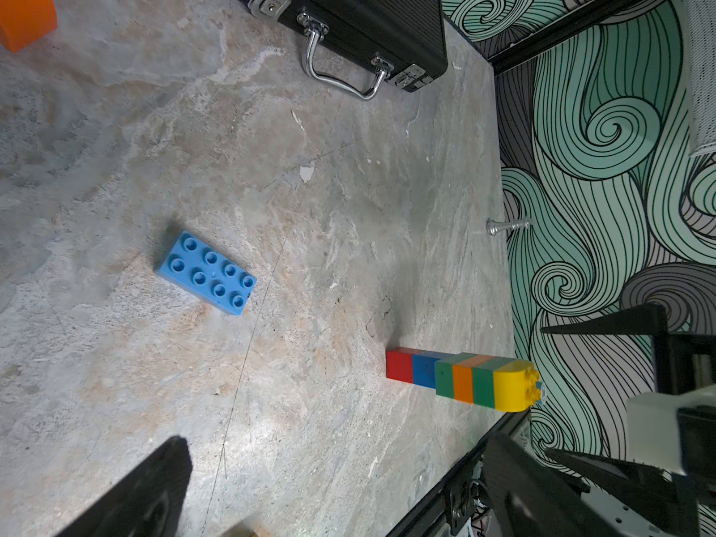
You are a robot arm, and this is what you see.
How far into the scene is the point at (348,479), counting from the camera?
321 millimetres
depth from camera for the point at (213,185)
238 millimetres
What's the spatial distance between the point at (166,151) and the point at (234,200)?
57 millimetres
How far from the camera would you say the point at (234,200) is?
249 millimetres
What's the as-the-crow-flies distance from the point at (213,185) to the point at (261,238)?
56 millimetres
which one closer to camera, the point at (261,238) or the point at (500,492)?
The point at (500,492)
